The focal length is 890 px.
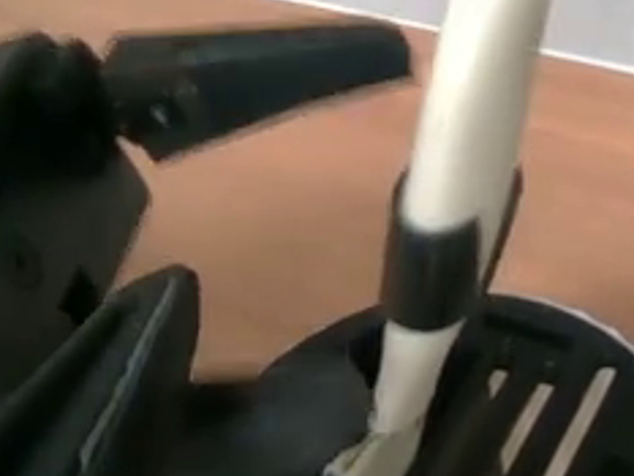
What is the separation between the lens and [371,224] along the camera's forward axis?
0.612 m

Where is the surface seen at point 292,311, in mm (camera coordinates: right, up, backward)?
(-13, -47, -570)

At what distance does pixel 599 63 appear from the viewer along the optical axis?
68.6 centimetres

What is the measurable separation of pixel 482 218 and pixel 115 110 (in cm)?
9.7

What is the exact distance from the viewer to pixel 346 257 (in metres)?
0.597

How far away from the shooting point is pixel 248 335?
1.856ft

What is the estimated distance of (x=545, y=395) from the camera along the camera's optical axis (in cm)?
26.5

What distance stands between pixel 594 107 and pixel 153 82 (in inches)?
19.70

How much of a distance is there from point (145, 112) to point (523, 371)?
0.433ft

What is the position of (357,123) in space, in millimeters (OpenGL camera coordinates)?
(35, 89, -713)

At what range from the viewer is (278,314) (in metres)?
0.574

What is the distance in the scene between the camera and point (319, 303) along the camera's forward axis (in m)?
0.569

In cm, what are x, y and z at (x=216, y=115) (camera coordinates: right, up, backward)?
(-2.2, 2.8, -21.8)

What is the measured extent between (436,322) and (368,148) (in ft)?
1.669

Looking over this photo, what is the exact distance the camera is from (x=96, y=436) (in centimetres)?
9.3

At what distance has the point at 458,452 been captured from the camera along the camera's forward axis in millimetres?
253

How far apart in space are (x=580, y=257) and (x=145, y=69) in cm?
38.3
